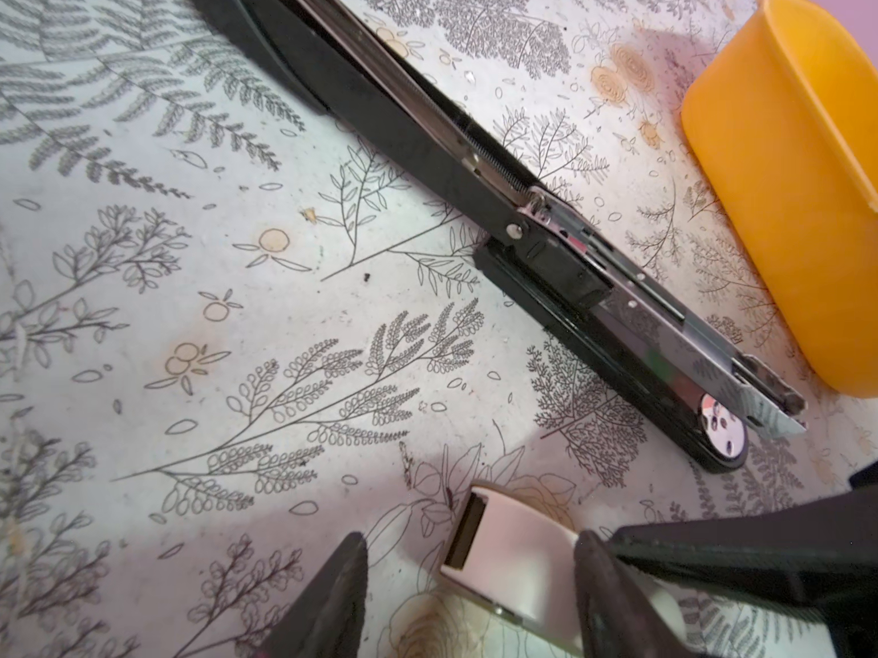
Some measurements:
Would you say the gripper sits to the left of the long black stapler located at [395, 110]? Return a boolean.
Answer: False
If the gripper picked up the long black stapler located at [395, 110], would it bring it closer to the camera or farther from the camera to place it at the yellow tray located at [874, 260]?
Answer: farther
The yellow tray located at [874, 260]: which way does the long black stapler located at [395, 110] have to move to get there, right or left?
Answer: right
